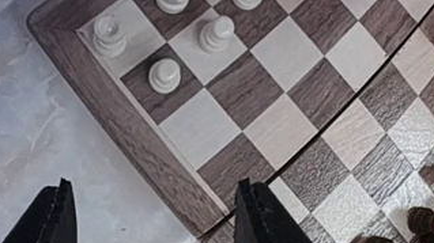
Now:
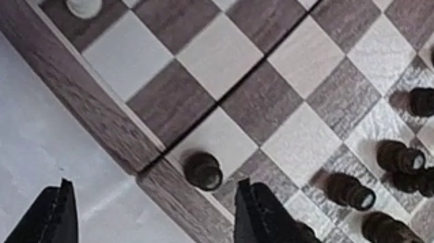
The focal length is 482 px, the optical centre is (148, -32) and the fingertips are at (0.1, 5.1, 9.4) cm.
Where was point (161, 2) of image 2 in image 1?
[232, 81]
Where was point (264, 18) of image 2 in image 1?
[320, 99]
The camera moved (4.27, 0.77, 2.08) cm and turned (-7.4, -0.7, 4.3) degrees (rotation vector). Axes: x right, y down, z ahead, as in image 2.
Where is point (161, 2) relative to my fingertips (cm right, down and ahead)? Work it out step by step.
Same point in image 1: (232, 81)
Lens distortion: small
With the camera's turn undone = (232, 81) rotated by (7.4, 0.7, -4.3) degrees = (242, 10)
Shift in x = 242 - 161 = 81 px
Pixels from centre = 242 - 148 = 94 px
Depth = (focal length × move right - pixels from centre × move ahead) / shift = (482 × 4.27 - 94 × 2.08) / 81 = (2058.14 - 195.52) / 81 = 1862.62 / 81 = 23.0 cm
Right of the camera = (x - centre x) × depth / focal length = (161 - 148) × 23.0 / 482 = 0.6 cm
Down from the camera = (y - centre y) × depth / focal length = (2 - (-32)) × 23.0 / 482 = 1.6 cm
Offset = (right, down, depth) - fingertips = (0.6, 1.6, 23.0) - (0.1, 5.1, 9.4) = (0.5, -3.5, 13.6) cm
Would the fingertips close on that exact spot? no
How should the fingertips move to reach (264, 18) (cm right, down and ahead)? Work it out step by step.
Same point in image 1: (320, 99)
Lens distortion: too large to triangulate
Depth by eye ≈ 22.1 cm
Right of the camera = (x - centre x) × depth / focal length = (264 - 148) × 22.1 / 482 = 5.3 cm
Down from the camera = (y - centre y) × depth / focal length = (18 - (-32)) × 22.1 / 482 = 2.3 cm
Offset = (right, down, depth) - fingertips = (5.3, 2.3, 22.1) - (0.1, 5.1, 9.4) = (5.2, -2.8, 12.7) cm
Would the fingertips close on that exact spot? no
